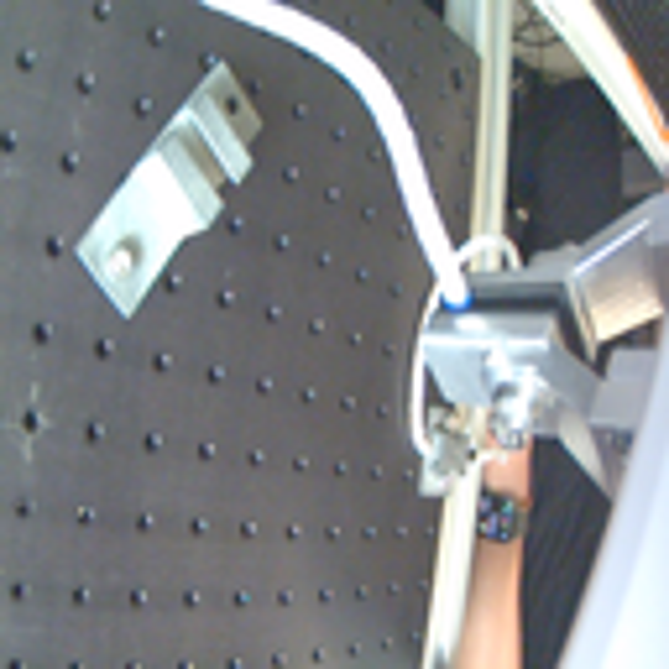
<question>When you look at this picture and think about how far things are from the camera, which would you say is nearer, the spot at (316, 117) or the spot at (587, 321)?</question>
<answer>the spot at (587, 321)</answer>
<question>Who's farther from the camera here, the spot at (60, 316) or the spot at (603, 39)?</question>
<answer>The spot at (603, 39).</answer>
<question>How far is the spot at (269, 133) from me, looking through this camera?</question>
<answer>24.5 cm from the camera.</answer>
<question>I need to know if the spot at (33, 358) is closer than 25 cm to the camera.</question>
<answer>yes</answer>
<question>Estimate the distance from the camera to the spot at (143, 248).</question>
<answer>The camera is 20.7 cm from the spot at (143, 248).</answer>
